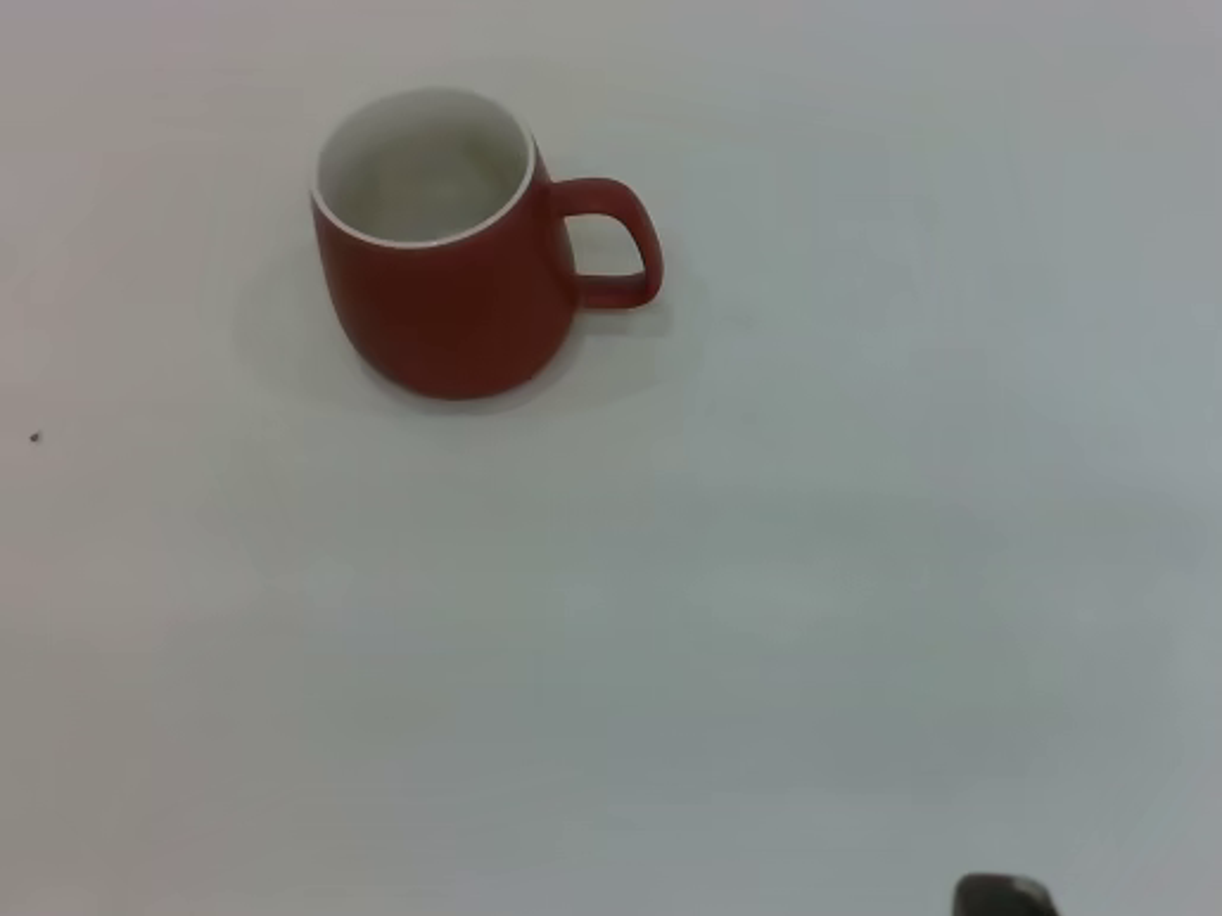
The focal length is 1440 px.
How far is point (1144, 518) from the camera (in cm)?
54.3
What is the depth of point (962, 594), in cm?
52.8
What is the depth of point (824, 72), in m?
0.649
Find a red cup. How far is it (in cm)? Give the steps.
Location: (440, 212)
Endpoints: (384, 100), (550, 357)
Span in the image = √((550 − 384)² + (357 − 100)²) = 306 px
Real span ≈ 11.2 cm
Depth = focal length × real span / span in the image = 1440 × 11.2 / 306 = 52.7 cm
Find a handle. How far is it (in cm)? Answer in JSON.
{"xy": [587, 195], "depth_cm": 54.5}
